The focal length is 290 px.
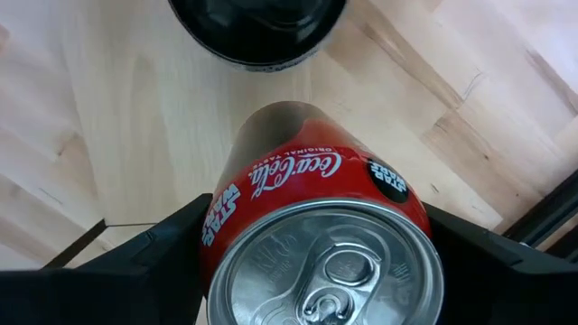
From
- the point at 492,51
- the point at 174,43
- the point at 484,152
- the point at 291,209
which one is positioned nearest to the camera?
the point at 291,209

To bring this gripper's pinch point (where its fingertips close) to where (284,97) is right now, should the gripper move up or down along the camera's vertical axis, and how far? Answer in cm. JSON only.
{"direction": "up", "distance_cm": 7.0}

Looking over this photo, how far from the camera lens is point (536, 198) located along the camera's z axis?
0.314m

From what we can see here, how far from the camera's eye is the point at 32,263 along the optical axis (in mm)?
334

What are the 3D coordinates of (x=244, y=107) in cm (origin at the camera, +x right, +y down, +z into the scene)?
(-3.6, -4.4, 24.4)

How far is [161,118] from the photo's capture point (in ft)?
0.807

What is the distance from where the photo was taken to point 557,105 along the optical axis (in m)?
0.288

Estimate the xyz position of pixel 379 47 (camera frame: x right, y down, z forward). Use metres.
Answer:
(0.087, -0.106, 0.274)

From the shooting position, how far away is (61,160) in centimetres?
30.2

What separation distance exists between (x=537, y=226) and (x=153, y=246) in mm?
377

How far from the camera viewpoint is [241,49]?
87mm

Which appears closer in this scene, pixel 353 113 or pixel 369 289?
pixel 369 289

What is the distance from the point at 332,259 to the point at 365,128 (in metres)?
0.243

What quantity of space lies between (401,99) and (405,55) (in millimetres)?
41

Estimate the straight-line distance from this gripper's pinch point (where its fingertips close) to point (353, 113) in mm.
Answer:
201

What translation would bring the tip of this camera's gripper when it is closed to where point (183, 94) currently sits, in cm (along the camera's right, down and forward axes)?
(-9.5, -7.3, 13.2)

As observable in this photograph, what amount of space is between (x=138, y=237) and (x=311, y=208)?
0.141ft

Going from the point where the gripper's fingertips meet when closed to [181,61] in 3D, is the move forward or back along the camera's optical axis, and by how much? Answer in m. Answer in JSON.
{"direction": "forward", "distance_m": 0.125}

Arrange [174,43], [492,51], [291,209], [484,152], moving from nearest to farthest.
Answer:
[291,209] < [174,43] < [492,51] < [484,152]

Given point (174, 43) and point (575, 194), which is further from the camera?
point (575, 194)

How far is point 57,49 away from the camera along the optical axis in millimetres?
274

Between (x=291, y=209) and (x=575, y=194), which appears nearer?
(x=291, y=209)

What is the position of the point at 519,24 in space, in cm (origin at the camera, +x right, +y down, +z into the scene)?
(21.5, -12.5, 26.8)

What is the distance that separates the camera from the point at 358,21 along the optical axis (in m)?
0.268

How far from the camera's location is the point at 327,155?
0.233 ft

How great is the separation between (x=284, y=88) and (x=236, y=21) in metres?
0.156

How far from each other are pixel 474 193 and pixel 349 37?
8.31 inches
